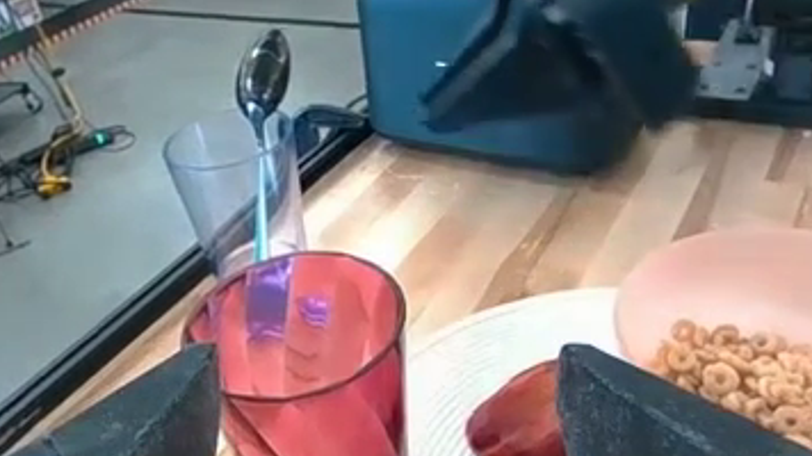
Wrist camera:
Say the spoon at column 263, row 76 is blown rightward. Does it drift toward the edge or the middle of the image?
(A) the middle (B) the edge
A
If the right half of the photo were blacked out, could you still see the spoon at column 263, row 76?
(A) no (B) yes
B
